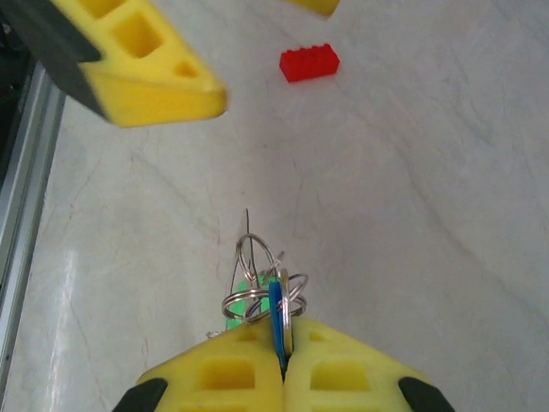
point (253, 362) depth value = 70 mm
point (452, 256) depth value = 348 mm
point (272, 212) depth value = 346 mm
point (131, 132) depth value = 366 mm
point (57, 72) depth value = 103 mm
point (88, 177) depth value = 338 mm
